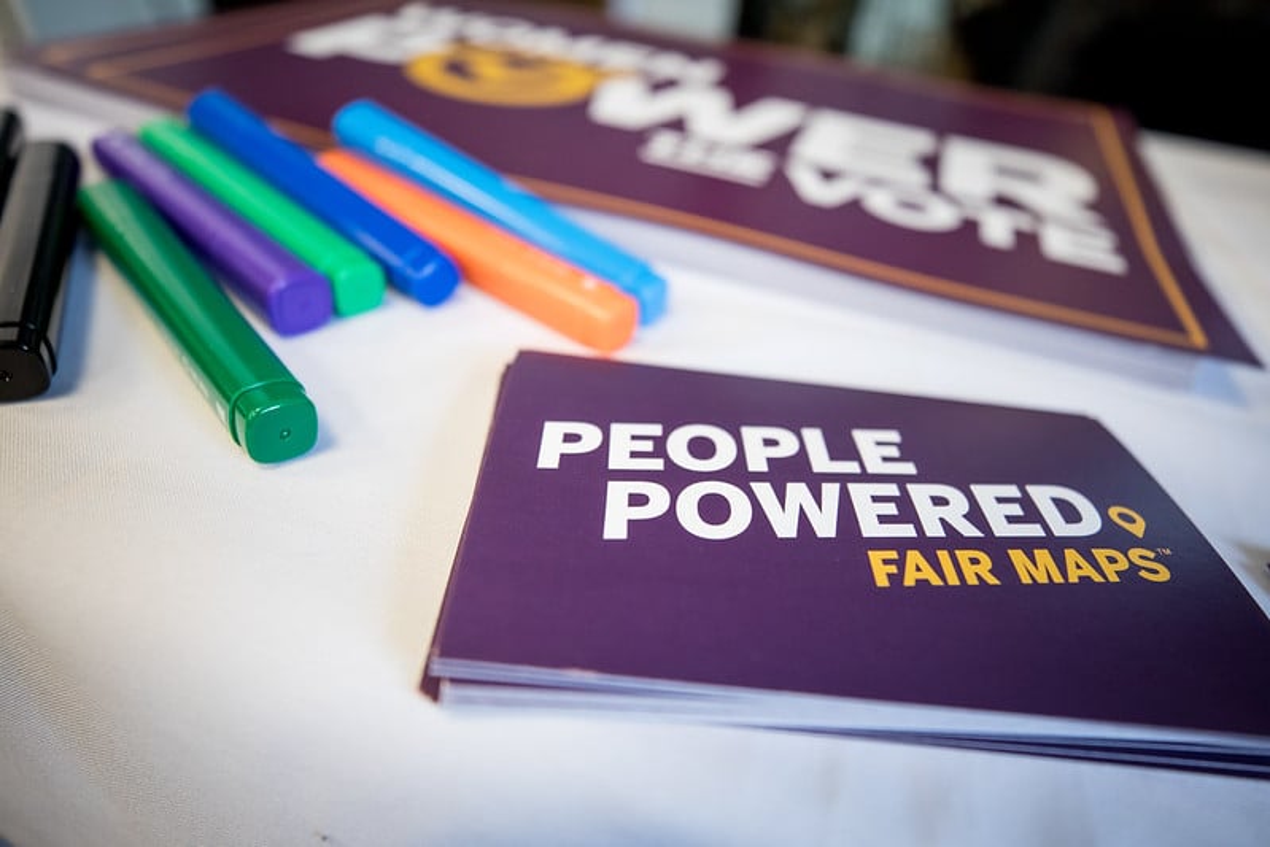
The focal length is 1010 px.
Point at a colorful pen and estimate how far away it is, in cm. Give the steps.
Position in the image: (493, 199)
Edge pixels: (340, 110), (665, 297)
Apparent size = sqrt((665 - 340)**2 + (297 - 110)**2) = 375 px
Physical size ~ 11.3 cm
Distance = focal length * physical size / apparent size = 1010 * 11.3 / 375 = 30.4 cm
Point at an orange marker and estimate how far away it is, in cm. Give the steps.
Position in the image: (496, 258)
Edge pixels: (318, 156), (630, 337)
Apparent size = sqrt((630 - 318)**2 + (337 - 156)**2) = 361 px
Physical size ~ 10.4 cm
Distance = focal length * physical size / apparent size = 1010 * 10.4 / 361 = 29.1 cm
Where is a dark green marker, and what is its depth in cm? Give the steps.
Position in the image: (204, 326)
Edge pixels: (96, 186), (299, 453)
Apparent size = sqrt((299 - 96)**2 + (453 - 186)**2) = 335 px
Physical size ~ 8.2 cm
Distance = focal length * physical size / apparent size = 1010 * 8.2 / 335 = 24.7 cm
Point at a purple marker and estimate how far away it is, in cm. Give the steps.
Position in the image: (223, 239)
Edge pixels: (99, 137), (325, 321)
Apparent size = sqrt((325 - 99)**2 + (321 - 137)**2) = 291 px
Physical size ~ 7.9 cm
Distance = focal length * physical size / apparent size = 1010 * 7.9 / 291 = 27.4 cm
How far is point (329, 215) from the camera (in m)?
0.287
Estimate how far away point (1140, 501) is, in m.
0.240
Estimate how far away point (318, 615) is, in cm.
20.3
